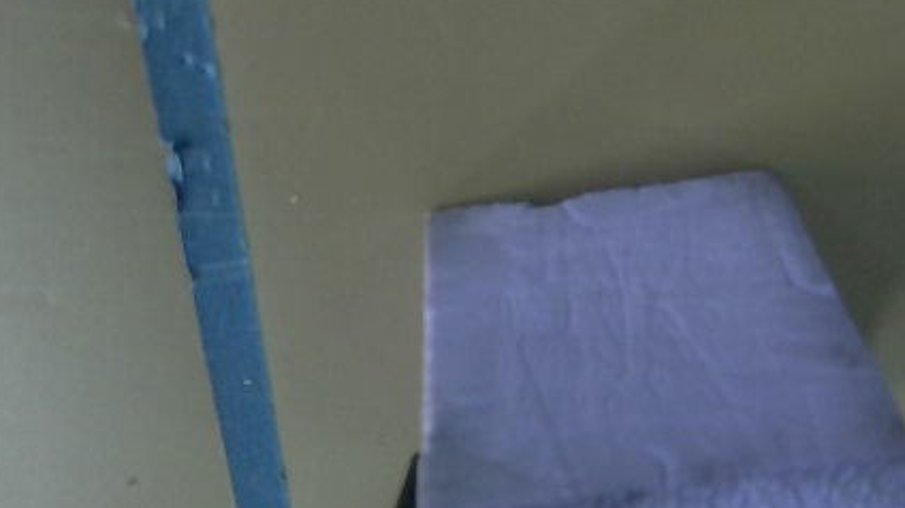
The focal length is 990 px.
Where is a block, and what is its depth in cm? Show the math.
Pixel: (630, 353)
Opposite edges: (423, 413), (899, 413)
Size in the image = 899 - 423 = 476 px
Actual size ≈ 5.9 cm
Distance = focal length · actual size / size in the image = 990 · 5.9 / 476 = 12.3 cm
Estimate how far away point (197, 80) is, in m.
0.144
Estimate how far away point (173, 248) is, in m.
0.159
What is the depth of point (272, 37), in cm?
14.2
